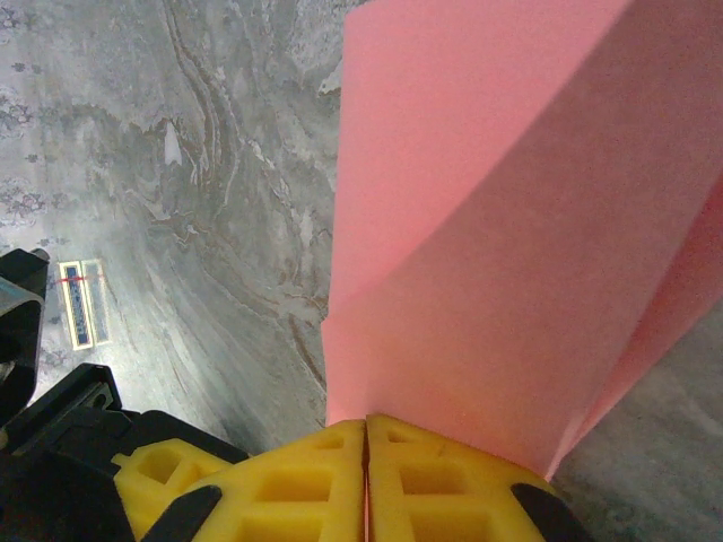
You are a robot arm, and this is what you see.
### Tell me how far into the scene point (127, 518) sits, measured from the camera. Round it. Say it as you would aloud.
thirteen centimetres

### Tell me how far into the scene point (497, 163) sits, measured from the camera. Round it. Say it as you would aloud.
seven centimetres

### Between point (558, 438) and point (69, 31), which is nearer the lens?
point (558, 438)

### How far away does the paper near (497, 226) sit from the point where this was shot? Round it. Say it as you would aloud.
seven centimetres

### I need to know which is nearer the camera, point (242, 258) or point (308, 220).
point (308, 220)

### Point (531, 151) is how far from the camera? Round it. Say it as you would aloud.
six centimetres

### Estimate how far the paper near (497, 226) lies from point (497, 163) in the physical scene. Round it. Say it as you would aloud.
one centimetre

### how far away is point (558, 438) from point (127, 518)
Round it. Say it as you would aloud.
thirteen centimetres

